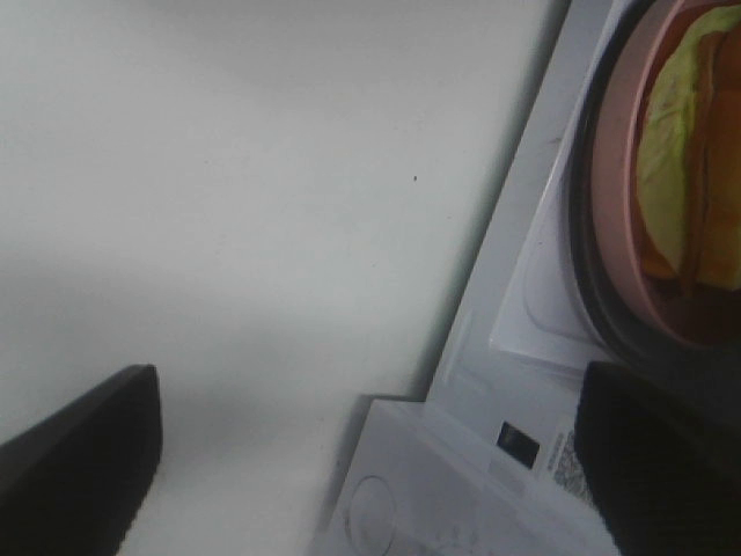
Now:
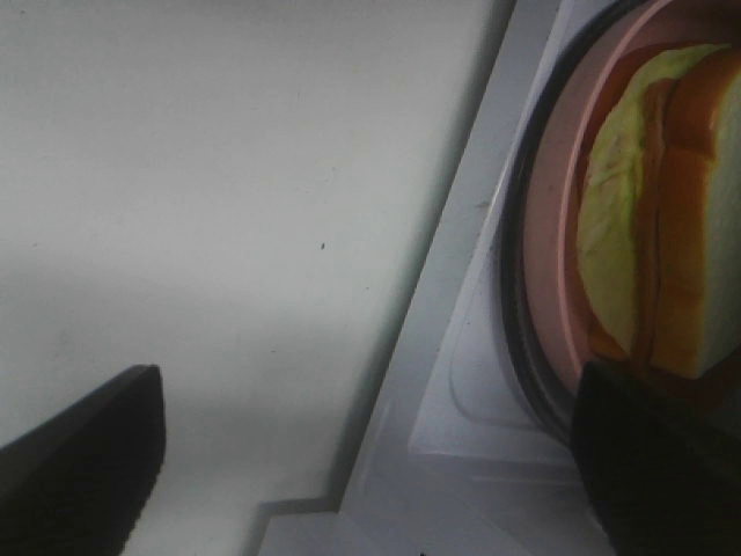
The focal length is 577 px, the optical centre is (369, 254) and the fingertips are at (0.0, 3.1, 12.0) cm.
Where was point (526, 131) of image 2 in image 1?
[594, 76]
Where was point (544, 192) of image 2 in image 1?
[613, 124]
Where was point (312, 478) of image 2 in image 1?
[400, 378]
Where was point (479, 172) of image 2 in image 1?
[551, 113]
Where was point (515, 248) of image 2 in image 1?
[583, 178]
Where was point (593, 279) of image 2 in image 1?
[649, 204]
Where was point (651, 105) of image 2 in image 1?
[703, 53]
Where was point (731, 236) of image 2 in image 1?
out of view
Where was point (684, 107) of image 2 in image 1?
[732, 55]
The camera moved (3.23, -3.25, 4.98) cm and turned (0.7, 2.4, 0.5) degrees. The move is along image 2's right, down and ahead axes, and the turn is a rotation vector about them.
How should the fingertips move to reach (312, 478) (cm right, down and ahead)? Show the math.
Match in image 1: (400, 378)
Lens distortion: small
Corrected for the turn = (400, 378) rotated by (-0.7, -2.4, -0.5) degrees = (377, 385)
Disparity in y = 385 − 478 = -93 px
Pixels from centre = 385 − 254 = 131 px
Depth = (focal length × move down − pixels from centre × move ahead) / disparity = (577 × (-3.25) − 131 × 4.98) / (-93) = (-1875.25 − 652.38) / (-93) = -2527.63 / (-93) = 27.2 cm
Right of the camera = (x − centre x) × depth / focal length = (312 − 369) × 27.2 / 577 = -2.7 cm
Down from the camera = (y − centre y) × depth / focal length = (478 − 254) × 27.2 / 577 = 10.6 cm
Offset = (right, down, depth) − fingertips = (-2.7, 10.6, 27.2) − (0.0, 3.1, 12.0) = (-2.7, 7.5, 15.2) cm
Would closing now pinch that exact spot? no
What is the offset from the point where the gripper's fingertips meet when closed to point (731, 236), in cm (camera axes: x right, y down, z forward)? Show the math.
Match in image 1: out of view, so can't triangulate
Depth ≈ 24.3 cm
Right of the camera ≈ 15.0 cm
Down from the camera ≈ -0.7 cm
Offset = (right, down, depth) − fingertips = (15.0, -0.7, 24.3) − (0.0, 3.1, 12.0) = (15.0, -3.8, 12.3) cm
Would closing now pinch that exact spot? no
